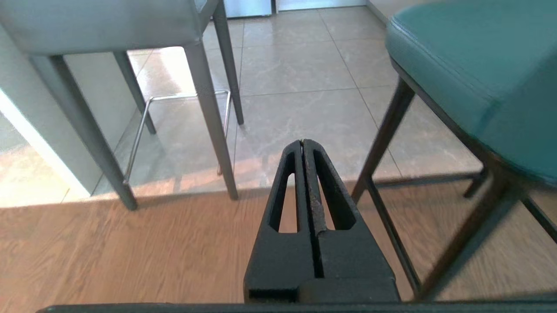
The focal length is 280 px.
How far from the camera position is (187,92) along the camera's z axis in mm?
1460

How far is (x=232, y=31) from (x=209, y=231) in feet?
5.408

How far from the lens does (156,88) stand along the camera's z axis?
1508mm

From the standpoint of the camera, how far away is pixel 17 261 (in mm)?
835

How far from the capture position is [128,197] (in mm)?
897

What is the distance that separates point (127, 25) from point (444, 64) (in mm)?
573

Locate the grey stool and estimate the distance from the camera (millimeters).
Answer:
(209,113), 719 millimeters

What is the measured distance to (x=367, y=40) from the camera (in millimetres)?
1820

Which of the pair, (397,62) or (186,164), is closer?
(397,62)

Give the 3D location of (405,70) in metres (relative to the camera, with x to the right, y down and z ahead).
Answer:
(0.204, -0.145, 0.458)

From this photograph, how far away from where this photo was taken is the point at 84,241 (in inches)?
34.20

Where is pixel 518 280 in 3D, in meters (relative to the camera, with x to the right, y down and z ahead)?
(0.630, 0.323, 0.735)

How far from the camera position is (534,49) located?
0.350m

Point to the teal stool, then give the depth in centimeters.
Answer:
(469, 69), 33.5 centimeters

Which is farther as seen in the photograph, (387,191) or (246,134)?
(246,134)

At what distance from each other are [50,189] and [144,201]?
380 mm

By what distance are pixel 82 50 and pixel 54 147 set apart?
1.371 ft

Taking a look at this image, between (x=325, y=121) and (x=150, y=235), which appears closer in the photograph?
(x=150, y=235)

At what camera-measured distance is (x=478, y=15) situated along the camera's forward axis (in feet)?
1.438
